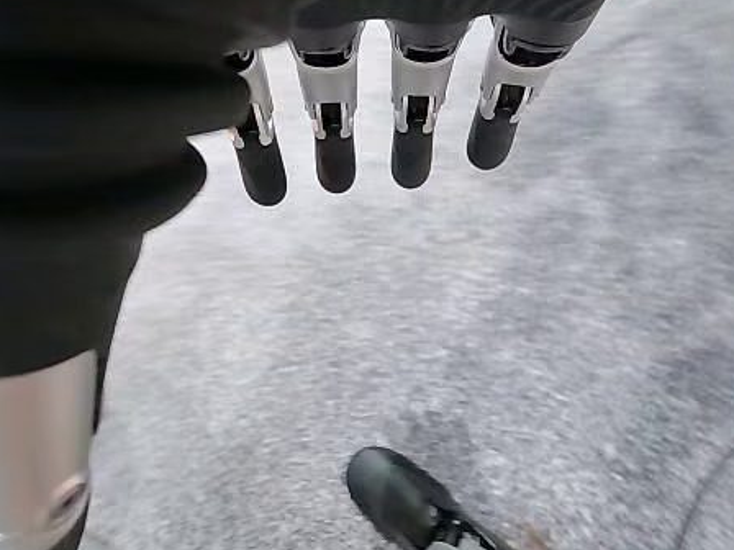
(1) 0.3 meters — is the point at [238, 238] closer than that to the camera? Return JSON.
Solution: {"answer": false}
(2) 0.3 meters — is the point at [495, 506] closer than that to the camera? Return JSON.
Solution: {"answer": false}
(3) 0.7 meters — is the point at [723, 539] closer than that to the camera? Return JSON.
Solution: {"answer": true}
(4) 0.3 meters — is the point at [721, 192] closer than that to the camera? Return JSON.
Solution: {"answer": false}
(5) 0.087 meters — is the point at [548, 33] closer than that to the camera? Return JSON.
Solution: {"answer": false}
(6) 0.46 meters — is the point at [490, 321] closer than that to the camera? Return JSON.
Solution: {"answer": false}
